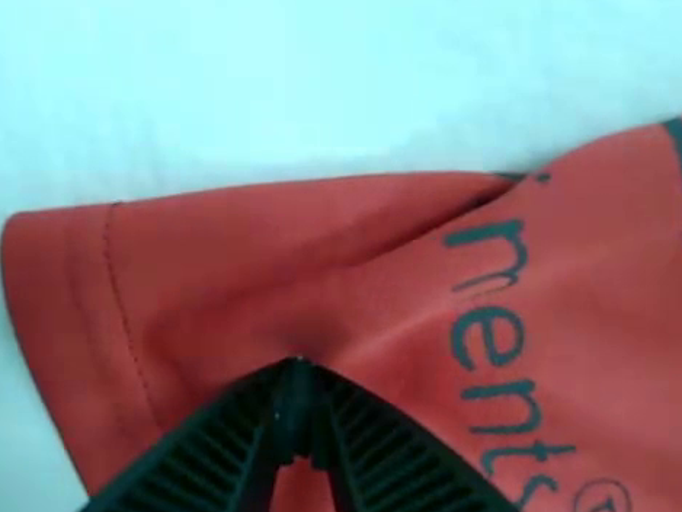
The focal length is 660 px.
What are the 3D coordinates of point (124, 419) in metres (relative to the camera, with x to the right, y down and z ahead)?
(-0.043, 0.033, 0.130)

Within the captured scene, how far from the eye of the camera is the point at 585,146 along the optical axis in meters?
0.118

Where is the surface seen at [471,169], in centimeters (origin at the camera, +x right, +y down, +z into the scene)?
(2.3, -1.5, 11.7)

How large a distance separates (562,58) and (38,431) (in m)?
0.115

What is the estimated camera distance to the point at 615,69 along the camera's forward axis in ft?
0.363

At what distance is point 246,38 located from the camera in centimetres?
10.4

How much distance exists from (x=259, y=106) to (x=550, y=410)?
0.081 metres

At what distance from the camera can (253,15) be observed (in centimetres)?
10.3

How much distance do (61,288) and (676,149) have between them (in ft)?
0.366

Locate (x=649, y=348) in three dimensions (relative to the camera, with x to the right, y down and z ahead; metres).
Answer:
(0.060, 0.018, 0.130)

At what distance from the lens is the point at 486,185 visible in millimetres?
117

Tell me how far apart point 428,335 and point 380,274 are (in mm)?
15

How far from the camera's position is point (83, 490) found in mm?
132

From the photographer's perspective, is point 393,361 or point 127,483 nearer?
point 127,483

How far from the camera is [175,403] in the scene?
0.129 m

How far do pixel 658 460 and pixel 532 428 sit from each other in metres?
0.030

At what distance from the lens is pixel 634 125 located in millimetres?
115

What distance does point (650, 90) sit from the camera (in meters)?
0.113

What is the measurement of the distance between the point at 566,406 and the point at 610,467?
2.0 cm
